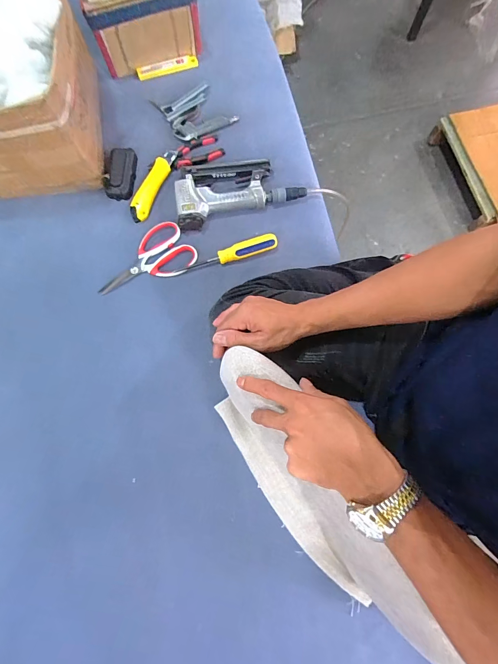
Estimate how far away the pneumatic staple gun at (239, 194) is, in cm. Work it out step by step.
Edge pixels: (179, 227), (305, 187)
Real size across the line of sight ≈ 25.9 cm
Size in the image = sqrt((305 - 179)^2 + (227 - 187)^2) = 132 px
Focal length ≈ 330 px
Distance = focal length * real size / size in the image = 330 * 25.9 / 132 = 64.8 cm
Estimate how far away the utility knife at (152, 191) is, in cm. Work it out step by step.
Edge pixels: (170, 152), (134, 222)
Real size across the line of sight ≈ 15.5 cm
Size in the image = sqrt((170 - 134)^2 + (222 - 152)^2) = 79 px
Distance = focal length * real size / size in the image = 330 * 15.5 / 79 = 64.7 cm
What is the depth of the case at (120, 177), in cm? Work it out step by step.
Edge pixels: (122, 148), (118, 201)
Real size across the line of sight ≈ 10.7 cm
Size in the image = sqrt((122 - 118)^2 + (201 - 148)^2) = 53 px
Distance = focal length * real size / size in the image = 330 * 10.7 / 53 = 66.6 cm
